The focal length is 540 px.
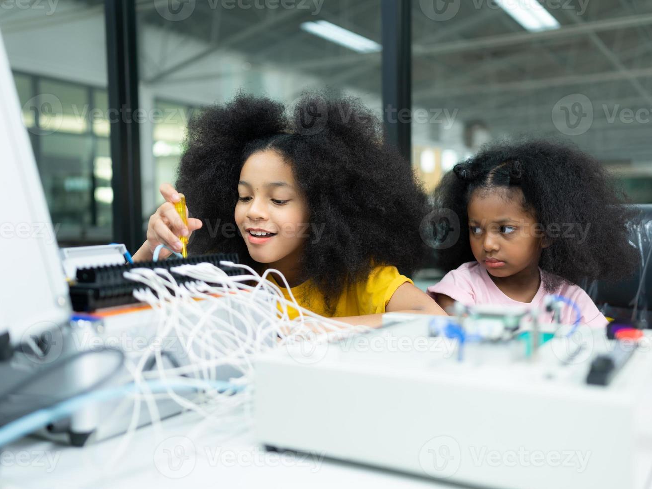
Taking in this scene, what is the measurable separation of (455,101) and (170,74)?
16.3 ft

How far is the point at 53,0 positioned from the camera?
18.3ft

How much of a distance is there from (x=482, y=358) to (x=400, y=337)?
126 millimetres

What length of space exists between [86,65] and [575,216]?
18.8 feet

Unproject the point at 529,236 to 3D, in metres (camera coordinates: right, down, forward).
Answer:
(0.46, -0.02, 1.22)

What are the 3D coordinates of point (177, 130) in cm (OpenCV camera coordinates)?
(-155, -119, 570)

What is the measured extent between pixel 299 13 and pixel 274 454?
6.59 meters

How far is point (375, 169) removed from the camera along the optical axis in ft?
3.86

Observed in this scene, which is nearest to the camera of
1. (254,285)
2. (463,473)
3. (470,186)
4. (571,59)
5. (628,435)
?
(628,435)

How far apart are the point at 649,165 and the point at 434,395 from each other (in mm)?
8492

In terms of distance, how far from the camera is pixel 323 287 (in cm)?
118

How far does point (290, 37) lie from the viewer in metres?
7.19

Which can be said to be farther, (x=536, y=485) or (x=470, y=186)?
(x=470, y=186)

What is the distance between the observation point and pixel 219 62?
24.2 ft

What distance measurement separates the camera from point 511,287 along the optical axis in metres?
1.33

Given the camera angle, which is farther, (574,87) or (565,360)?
(574,87)

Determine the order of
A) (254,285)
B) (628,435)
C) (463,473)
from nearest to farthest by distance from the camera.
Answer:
(628,435), (463,473), (254,285)

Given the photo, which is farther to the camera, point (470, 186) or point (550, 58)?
point (550, 58)

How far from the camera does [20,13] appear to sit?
221 inches

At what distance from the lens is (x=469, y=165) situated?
1.34 metres

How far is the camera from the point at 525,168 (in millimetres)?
1219

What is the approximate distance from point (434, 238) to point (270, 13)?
6.02 meters

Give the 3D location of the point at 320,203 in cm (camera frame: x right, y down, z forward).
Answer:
(-1, -9, 116)
